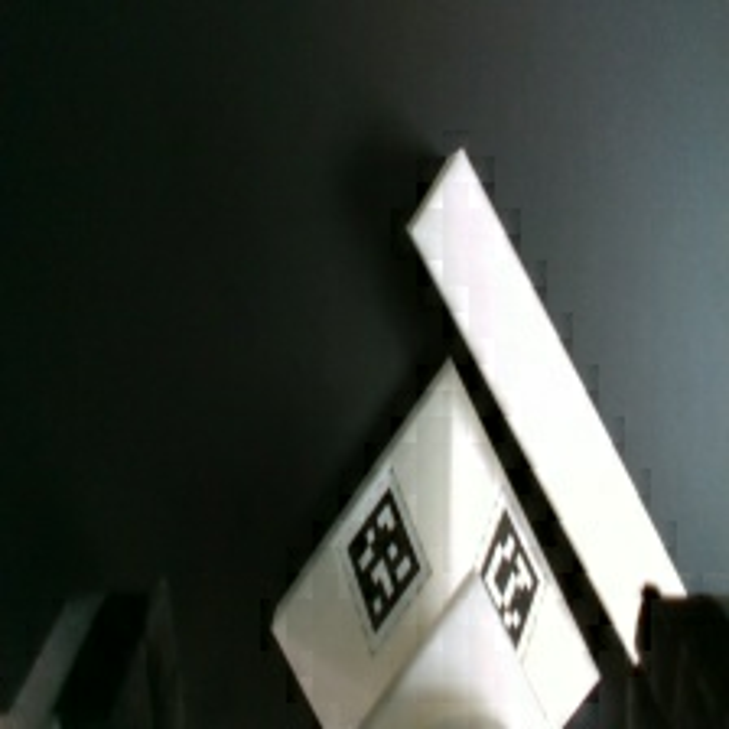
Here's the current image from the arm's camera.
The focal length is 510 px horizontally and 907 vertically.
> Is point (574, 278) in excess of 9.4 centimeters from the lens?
Yes
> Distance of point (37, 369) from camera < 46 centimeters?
Yes
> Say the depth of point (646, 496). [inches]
About 7.5 inches
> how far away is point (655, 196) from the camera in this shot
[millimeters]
About 181 millimeters
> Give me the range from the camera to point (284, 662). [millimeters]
About 198 millimeters
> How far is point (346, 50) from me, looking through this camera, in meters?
About 0.178 meters
